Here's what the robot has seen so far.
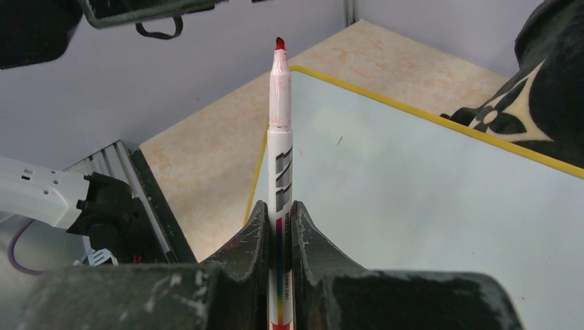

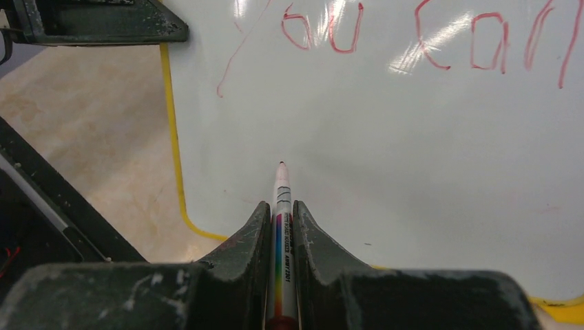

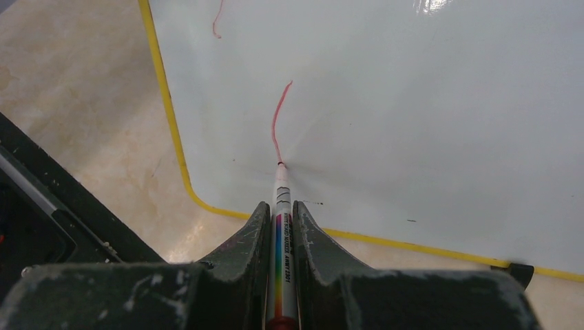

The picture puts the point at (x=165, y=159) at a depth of 302 millimetres.
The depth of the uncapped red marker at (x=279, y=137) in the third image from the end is 114 millimetres.
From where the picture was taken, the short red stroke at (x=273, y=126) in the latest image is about 190 millimetres away.
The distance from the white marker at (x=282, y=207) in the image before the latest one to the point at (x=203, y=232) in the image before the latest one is 175 millimetres.
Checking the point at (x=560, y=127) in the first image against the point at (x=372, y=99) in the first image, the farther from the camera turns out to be the point at (x=560, y=127) in the first image.
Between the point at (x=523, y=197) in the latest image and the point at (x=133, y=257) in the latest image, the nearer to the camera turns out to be the point at (x=523, y=197) in the latest image.
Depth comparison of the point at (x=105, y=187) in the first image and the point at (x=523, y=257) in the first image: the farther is the point at (x=105, y=187) in the first image.
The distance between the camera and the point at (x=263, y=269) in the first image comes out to 70 millimetres.
